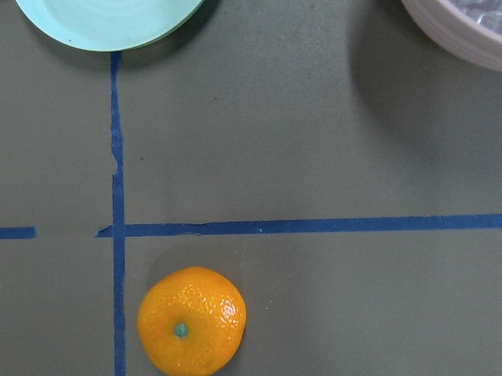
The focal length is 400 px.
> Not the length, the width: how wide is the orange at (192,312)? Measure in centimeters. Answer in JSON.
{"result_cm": 7.4}
